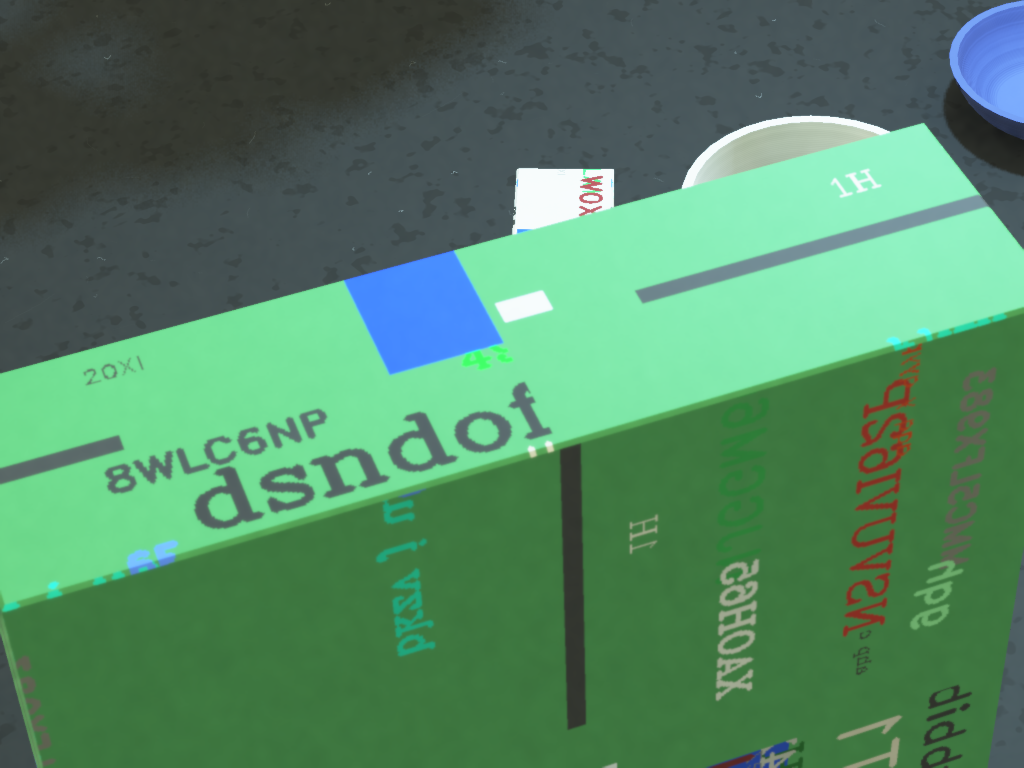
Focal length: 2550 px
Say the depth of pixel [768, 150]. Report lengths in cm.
approximately 82.0 cm
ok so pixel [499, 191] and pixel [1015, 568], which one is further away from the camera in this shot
pixel [499, 191]
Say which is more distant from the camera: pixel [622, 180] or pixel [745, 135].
pixel [622, 180]
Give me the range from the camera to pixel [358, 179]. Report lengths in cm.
approximately 94.9 cm
